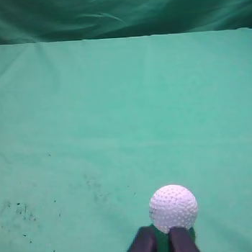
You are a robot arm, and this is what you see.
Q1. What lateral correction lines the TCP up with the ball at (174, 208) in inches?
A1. right 0.6

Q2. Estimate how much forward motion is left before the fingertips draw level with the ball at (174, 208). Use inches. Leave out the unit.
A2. 5.1

